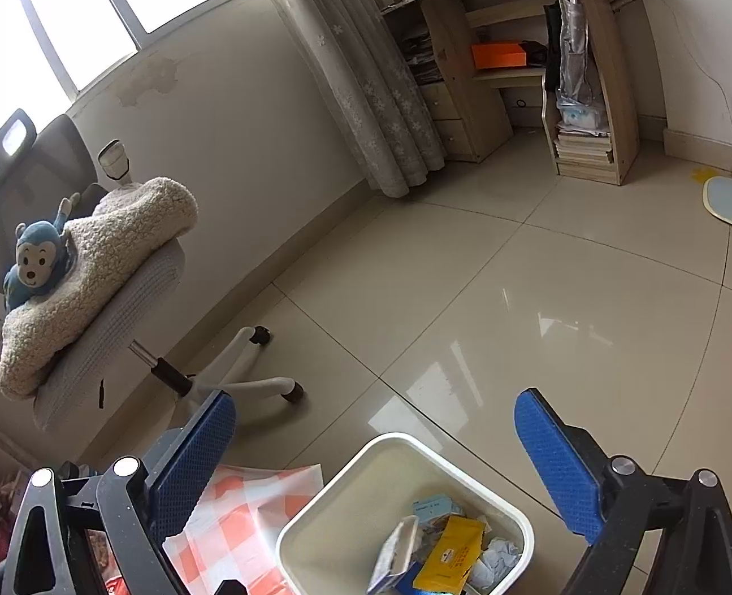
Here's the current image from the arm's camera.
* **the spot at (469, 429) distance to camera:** 603 millimeters
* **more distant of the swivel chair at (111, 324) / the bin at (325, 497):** The swivel chair
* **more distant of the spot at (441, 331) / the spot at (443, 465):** The spot at (441, 331)
